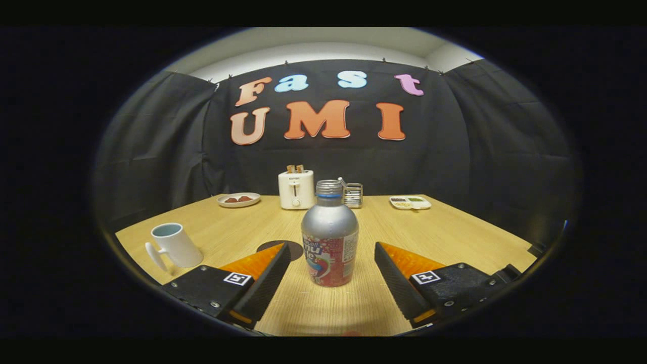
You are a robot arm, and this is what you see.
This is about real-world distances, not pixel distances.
What's the straight distance from point x=197, y=184 over to point x=233, y=257? A rough figure will do. Reply in plain English. Answer: I get 1065 millimetres.
How far from the camera would you say point x=314, y=86 is? A rough figure will do. Reply in plain English. Answer: 738 millimetres, roughly.
Tell me the distance from the viewpoint to point x=197, y=184. A rough figure will do. Reply in plain English. Answer: It's about 867 millimetres away.
how much further is point x=216, y=107 than point x=233, y=257 from the cam
A rough figure will do. Reply in plain English. Answer: Approximately 571 millimetres.
Which is closer to where the photo was taken from, point x=286, y=216 or point x=457, y=167? Reply in plain English. Answer: That's point x=286, y=216.
Let me check the distance from point x=457, y=167 to point x=286, y=216. A rough figure will do. Reply in plain English. Answer: They're about 930 millimetres apart.
